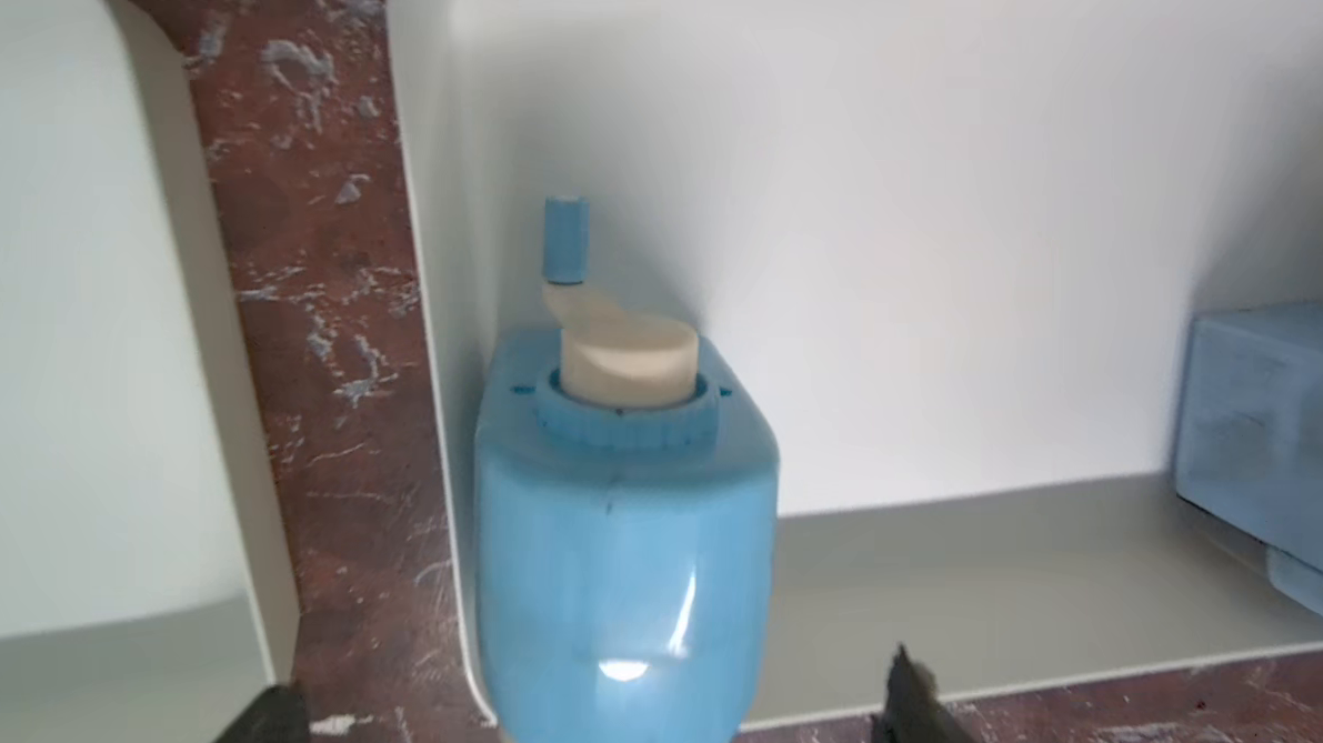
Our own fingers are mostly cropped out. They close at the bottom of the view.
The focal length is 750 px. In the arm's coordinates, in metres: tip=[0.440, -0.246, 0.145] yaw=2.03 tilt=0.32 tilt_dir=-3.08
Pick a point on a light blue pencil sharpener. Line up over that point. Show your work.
Light blue pencil sharpener: at (623, 484)
Where the gripper would land: (568, 592)
Error right in the image ≈ 0.009 m
Error up in the image ≈ 0.017 m
Image right, in the arm's axes = (cos(yaw), sin(yaw)) = (cos(2.03), sin(2.03)) = (-0.443, 0.896)
Image up, in the arm's axes = (-sin(yaw), cos(yaw)) = (-0.896, -0.443)
Move = error right × image right + error up × image up = 0.009 × (-0.443, 0.896) + 0.017 × (-0.896, -0.443) = (-0.019, 0.001) m
New position = tip + move = (0.440, -0.246) + (-0.019, 0.001) = (0.421, -0.245) m
Length of the move = √((-0.019)² + 0.001²) = 0.019 m
Already lined up (within 0.02 m)? 0.019 < 0.02, so yes
